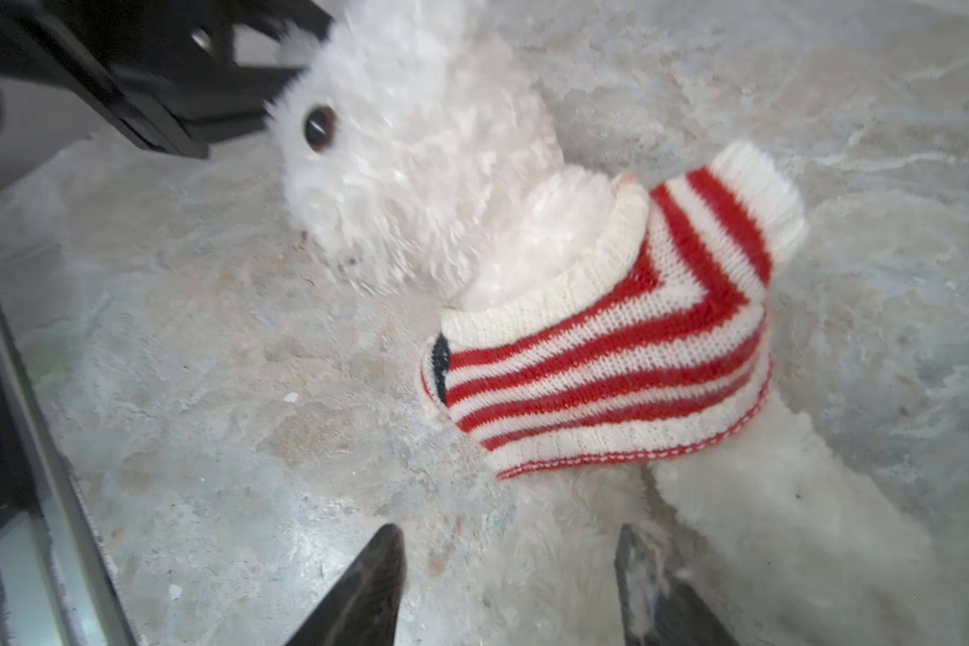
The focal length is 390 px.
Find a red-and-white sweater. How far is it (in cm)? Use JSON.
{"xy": [615, 368], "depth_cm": 13.5}
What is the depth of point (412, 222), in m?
0.149
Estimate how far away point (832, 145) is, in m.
0.292
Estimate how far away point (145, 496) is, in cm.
24.6
